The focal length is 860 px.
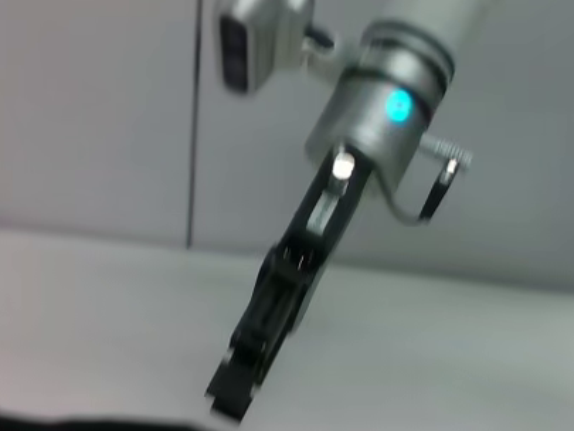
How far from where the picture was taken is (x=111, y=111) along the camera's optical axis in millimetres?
784

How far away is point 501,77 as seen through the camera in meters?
0.745

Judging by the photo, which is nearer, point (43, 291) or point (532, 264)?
point (43, 291)

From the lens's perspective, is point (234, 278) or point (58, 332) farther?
point (234, 278)

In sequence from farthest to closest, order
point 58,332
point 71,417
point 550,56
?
1. point 550,56
2. point 58,332
3. point 71,417

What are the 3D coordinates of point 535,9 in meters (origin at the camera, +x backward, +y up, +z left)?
(-0.727, 0.174, -0.209)

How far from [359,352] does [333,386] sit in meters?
0.061

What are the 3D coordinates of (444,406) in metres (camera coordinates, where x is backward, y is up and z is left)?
(-0.545, -0.122, -0.100)

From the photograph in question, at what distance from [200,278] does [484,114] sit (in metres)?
0.285

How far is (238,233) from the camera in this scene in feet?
2.641

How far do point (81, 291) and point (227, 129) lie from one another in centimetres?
19.7

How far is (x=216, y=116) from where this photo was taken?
0.777 m

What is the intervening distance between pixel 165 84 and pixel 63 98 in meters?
0.092

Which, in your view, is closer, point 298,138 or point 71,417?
point 71,417

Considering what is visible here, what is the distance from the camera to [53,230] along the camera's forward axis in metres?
0.817

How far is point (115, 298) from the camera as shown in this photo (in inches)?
26.67

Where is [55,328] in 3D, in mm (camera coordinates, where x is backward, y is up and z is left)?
(-617, -80, 162)

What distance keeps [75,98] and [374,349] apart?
1.179 feet

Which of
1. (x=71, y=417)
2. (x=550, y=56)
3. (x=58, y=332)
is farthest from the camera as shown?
(x=550, y=56)

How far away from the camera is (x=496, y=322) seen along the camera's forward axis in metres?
0.691

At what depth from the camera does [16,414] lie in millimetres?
500

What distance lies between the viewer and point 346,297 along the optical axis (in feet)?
2.367

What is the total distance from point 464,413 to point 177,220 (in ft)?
1.190
